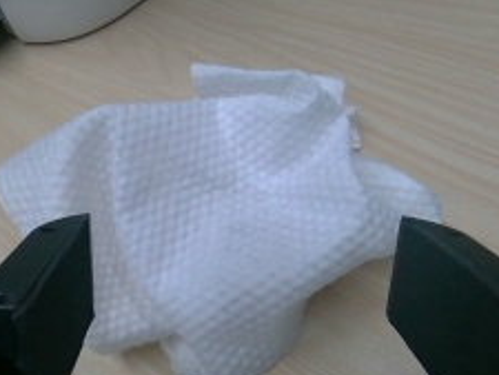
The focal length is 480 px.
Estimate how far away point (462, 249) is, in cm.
8.1
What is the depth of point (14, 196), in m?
0.148
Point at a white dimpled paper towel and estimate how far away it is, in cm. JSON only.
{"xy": [222, 183], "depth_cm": 15.9}
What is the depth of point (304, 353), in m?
0.151
